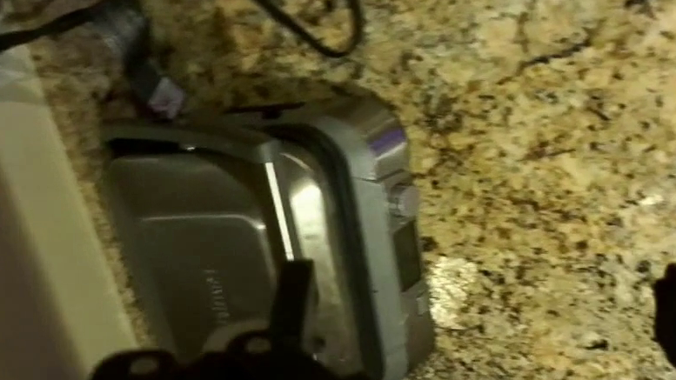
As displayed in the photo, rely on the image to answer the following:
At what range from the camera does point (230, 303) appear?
1.866ft

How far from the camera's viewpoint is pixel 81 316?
669mm

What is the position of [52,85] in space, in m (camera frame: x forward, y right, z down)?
(0.641, -0.275, -0.100)

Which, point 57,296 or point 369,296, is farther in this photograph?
point 57,296

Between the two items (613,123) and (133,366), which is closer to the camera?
(133,366)

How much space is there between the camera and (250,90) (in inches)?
26.02

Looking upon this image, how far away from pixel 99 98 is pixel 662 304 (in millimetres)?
625

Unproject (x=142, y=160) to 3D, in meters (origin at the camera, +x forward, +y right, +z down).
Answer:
(0.571, -0.170, -0.025)

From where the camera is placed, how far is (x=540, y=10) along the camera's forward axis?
51.5cm

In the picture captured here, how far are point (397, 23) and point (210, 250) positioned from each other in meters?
0.256

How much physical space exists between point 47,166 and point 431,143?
37.3 cm

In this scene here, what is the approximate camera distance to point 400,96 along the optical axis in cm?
59.3

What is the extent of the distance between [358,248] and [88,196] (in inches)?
11.76

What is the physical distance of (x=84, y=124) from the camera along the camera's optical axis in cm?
65.9

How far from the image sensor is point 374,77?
59.7cm

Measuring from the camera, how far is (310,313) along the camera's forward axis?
0.453ft

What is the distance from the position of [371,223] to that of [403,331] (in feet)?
0.399

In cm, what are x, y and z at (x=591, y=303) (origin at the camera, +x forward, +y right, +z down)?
(59.0, 24.1, 10.8)

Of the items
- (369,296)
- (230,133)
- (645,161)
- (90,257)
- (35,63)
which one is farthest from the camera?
(90,257)

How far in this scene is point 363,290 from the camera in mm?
580

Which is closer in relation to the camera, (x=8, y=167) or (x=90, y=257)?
(x=8, y=167)

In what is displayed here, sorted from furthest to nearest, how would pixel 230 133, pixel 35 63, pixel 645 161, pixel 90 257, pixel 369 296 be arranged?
pixel 90 257, pixel 35 63, pixel 369 296, pixel 645 161, pixel 230 133

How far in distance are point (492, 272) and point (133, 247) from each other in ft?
1.129
